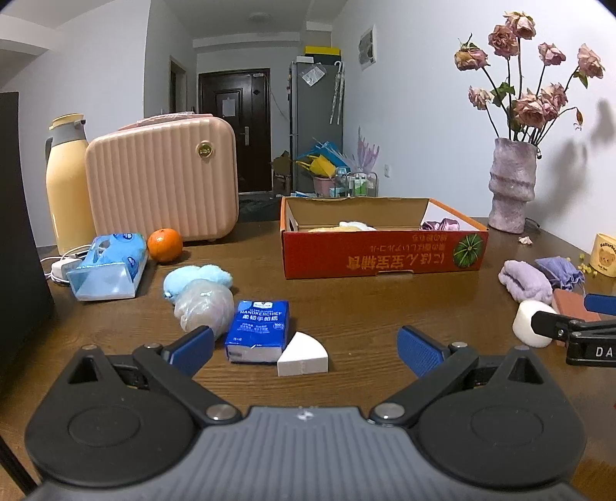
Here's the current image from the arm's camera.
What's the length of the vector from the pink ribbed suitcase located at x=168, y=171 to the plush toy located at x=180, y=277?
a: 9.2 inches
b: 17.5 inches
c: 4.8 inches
a
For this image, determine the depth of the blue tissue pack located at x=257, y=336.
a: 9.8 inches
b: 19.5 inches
a
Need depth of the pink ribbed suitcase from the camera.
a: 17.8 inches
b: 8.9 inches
a
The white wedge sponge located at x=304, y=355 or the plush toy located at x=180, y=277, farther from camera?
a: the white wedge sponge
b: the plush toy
b
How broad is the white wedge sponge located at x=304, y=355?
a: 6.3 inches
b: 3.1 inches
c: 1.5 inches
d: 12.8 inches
c
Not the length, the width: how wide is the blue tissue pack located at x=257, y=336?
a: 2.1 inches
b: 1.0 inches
a
